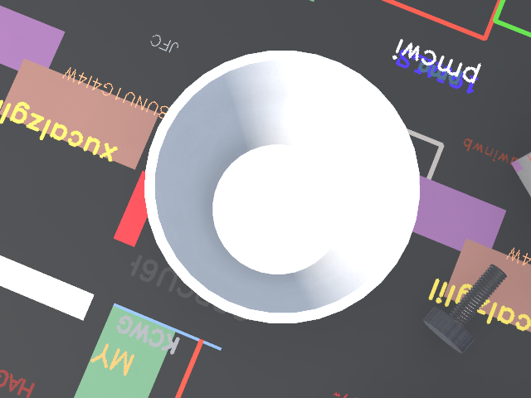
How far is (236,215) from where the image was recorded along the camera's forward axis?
322 mm

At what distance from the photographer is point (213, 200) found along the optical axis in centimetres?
32.2

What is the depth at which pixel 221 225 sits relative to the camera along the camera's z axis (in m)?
0.321

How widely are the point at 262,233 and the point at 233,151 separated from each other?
0.035 metres

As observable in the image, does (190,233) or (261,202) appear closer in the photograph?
(190,233)

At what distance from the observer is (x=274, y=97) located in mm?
276

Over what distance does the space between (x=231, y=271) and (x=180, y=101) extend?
0.072 meters

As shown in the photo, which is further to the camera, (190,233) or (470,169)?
(470,169)

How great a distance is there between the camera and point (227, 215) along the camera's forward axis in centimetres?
32.2

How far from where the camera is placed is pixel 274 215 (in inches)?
12.67

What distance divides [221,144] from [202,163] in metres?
0.011

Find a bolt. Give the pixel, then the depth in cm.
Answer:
(464, 311), 31.0 cm

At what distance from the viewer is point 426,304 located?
1.058ft

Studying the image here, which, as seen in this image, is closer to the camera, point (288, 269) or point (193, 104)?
point (193, 104)

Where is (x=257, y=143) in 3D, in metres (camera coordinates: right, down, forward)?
(-0.003, -0.022, 0.320)

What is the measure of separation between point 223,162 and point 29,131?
3.22 inches

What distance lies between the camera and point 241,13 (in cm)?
33.5

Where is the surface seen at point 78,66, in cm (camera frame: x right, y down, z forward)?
(-7.6, -5.4, 33.2)
